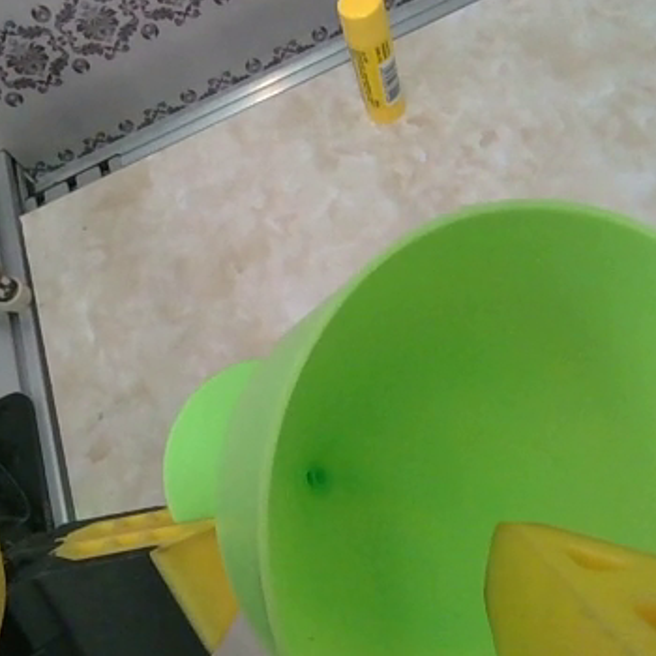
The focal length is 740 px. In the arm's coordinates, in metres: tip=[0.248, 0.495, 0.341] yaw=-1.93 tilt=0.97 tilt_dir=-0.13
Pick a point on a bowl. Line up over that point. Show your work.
Bowl: pixel (540, 424)
Going straight down, the gripper lands at: (443, 636)
Gap right in the image: about 0.042 m
Gap up in the image: about 0.027 m
Image right, in the arm's axes = (cos(yaw), sin(yaw)) = (cos(-1.93), sin(-1.93)) = (-0.352, -0.936)
Image up, in the arm's axes = (-sin(yaw), cos(yaw)) = (0.936, -0.352)
Move = gap right * image right + gap up * image up = 0.042 * (-0.352, -0.936) + 0.027 * (0.936, -0.352) = (0.010, -0.049) m
New position = tip + move = (0.248, 0.495) + (0.010, -0.049) = (0.258, 0.446) m
Distance to move = sqrt(0.010^2 + (-0.049)^2) = 0.050 m
Lined up to begin with (within 0.02 m)? 0.050 >= 0.02, so no
